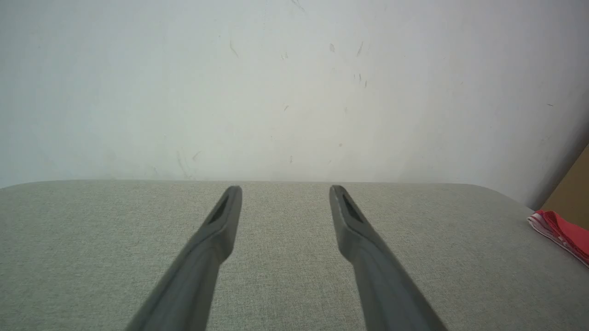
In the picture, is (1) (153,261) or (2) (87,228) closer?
(1) (153,261)

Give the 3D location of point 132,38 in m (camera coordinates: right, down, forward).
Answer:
(-0.293, -0.223, 0.406)

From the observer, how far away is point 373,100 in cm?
54.9

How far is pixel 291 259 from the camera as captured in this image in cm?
25.0

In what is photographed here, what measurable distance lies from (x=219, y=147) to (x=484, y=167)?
0.83 m

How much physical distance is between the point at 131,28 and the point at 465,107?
2.635ft

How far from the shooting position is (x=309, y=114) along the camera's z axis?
0.54 meters

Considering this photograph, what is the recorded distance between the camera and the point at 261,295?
0.685 feet

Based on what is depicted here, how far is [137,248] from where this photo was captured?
0.25 meters

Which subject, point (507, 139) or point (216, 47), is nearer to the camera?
point (216, 47)

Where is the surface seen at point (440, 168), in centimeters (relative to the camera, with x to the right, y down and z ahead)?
(45.9, 2.7, 69.3)

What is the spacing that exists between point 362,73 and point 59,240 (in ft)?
1.91

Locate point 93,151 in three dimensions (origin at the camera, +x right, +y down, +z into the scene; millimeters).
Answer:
(-434, -17, 485)

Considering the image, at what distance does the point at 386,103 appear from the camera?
55.9 centimetres

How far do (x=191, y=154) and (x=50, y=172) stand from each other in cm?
31.6

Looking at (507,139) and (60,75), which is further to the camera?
(507,139)

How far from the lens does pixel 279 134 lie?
0.54m

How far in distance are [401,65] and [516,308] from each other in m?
0.48

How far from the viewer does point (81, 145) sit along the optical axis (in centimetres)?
47.4

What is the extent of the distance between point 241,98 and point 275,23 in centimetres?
16.2

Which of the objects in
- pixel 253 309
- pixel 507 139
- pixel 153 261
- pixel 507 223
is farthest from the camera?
pixel 507 139

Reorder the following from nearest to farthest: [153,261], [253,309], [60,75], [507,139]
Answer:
[253,309] → [153,261] → [60,75] → [507,139]

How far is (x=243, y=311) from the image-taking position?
195 millimetres
